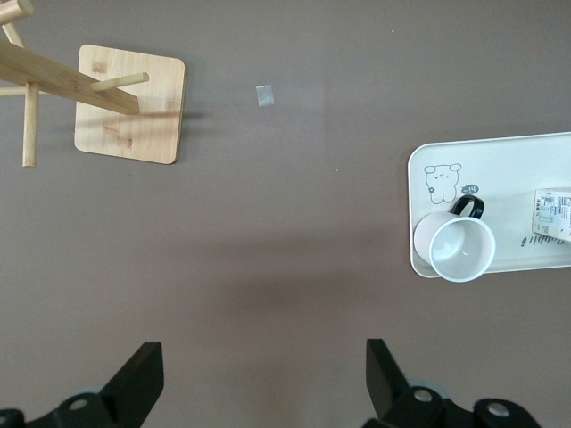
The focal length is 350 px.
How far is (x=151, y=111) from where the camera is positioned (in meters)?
0.534

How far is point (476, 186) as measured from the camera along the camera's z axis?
1.822ft

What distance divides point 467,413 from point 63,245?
25.11 inches

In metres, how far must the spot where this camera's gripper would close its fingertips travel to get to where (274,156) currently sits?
0.417

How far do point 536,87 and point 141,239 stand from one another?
2.209ft

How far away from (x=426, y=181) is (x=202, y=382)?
51.7 cm

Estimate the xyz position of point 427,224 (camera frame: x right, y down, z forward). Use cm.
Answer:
(21.7, 1.0, 53.6)

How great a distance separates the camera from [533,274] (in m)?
0.578

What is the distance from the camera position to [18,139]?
1.795ft

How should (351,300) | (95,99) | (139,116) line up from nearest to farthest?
1. (95,99)
2. (139,116)
3. (351,300)

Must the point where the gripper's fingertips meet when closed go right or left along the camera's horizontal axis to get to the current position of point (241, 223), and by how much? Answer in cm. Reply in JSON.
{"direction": "left", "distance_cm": 6.7}

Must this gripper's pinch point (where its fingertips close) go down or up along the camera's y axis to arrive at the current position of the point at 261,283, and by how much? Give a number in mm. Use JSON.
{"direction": "down", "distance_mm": 49}

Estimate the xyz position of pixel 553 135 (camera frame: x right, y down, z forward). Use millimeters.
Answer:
(418, -131, 540)

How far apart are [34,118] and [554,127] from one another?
2.275ft

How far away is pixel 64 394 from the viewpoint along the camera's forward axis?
0.613 metres

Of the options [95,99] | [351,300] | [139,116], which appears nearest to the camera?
[95,99]

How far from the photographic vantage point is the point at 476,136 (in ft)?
1.783

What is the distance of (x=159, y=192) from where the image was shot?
1.835 feet

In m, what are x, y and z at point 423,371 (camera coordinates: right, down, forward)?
(0.238, 0.271, 0.605)

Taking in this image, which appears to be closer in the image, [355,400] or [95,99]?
[95,99]

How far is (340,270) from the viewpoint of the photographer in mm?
578

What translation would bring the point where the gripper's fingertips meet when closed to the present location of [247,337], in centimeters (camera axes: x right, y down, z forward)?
(-6.0, 14.5, 43.3)

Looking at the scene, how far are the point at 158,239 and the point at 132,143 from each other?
159mm

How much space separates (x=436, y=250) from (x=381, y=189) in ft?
0.455

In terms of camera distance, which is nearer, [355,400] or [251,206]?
[251,206]

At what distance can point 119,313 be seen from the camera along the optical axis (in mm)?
591

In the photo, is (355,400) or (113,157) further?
(355,400)
